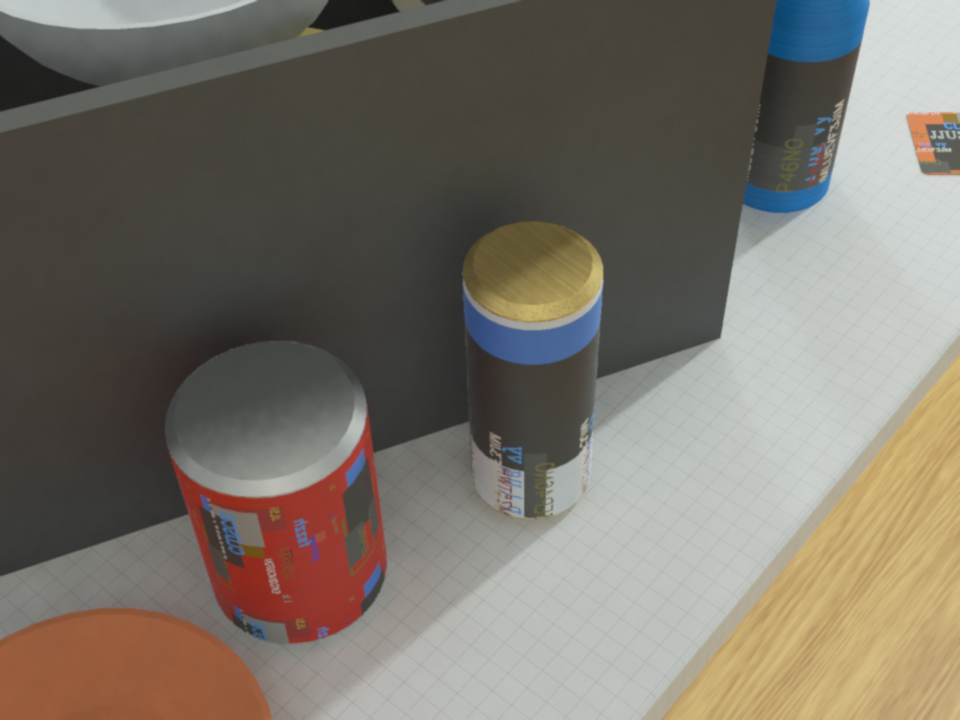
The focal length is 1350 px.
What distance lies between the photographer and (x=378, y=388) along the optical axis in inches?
23.07

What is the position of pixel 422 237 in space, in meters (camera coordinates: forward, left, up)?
(0.532, 0.023, 0.048)

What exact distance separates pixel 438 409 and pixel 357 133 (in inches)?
6.61

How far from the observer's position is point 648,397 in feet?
2.083

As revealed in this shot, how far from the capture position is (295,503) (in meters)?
0.478

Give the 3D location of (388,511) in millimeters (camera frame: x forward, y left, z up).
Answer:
(595, 40, -67)

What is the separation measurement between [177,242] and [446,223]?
10.7cm

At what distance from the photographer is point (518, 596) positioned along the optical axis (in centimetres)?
56.4

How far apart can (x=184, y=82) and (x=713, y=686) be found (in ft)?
3.693

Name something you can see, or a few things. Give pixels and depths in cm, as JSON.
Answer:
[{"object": "can", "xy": [281, 488], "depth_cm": 47.1}]

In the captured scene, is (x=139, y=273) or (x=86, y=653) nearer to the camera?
(x=139, y=273)

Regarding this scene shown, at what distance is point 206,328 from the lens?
20.52 inches

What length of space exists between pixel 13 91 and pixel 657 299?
35.2cm

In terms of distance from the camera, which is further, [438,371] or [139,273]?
[438,371]

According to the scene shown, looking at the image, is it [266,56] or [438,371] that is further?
[438,371]

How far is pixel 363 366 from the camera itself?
57.2 centimetres

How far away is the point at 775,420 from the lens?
624 millimetres

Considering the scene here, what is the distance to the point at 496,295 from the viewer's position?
494 mm
